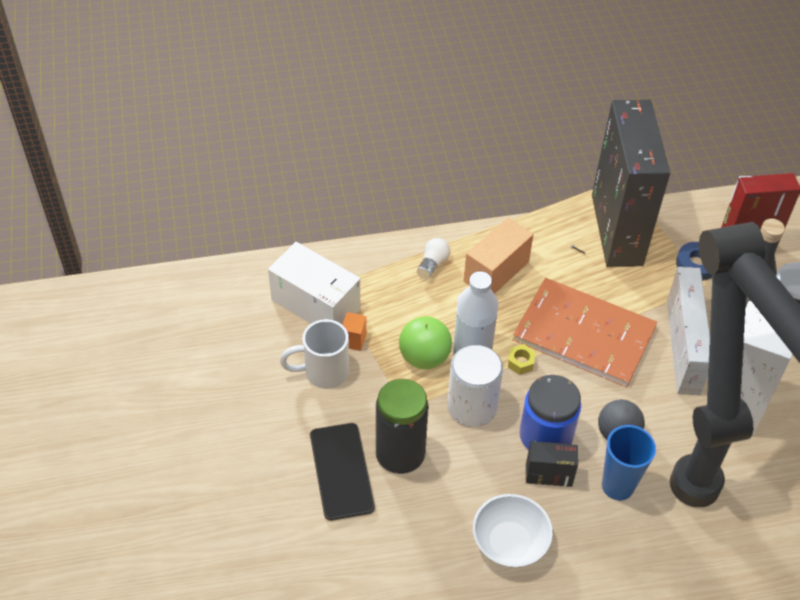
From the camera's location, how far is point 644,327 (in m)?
1.77

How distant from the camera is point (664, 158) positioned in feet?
5.63

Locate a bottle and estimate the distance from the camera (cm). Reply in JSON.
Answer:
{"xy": [476, 314], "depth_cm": 164.0}

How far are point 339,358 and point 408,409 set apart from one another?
0.18 meters

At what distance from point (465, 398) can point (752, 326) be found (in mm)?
405

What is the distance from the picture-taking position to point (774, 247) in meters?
1.63

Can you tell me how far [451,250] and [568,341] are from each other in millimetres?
262

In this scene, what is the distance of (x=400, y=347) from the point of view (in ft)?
5.60

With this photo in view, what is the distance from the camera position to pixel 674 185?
3.27 metres

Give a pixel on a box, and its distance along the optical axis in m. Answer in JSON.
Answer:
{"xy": [500, 254], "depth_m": 1.787}

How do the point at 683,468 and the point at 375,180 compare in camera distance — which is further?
the point at 375,180

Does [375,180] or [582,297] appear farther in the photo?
[375,180]

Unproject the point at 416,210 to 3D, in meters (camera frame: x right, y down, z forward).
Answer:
(0.046, -0.250, 3.192)

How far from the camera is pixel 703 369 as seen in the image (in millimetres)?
1662

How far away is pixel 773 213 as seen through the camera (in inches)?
71.09

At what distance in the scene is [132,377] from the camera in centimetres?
171.9

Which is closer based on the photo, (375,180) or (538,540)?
(538,540)

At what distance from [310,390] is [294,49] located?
2125 millimetres

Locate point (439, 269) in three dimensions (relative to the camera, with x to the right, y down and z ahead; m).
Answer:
(0.064, -0.050, 1.859)
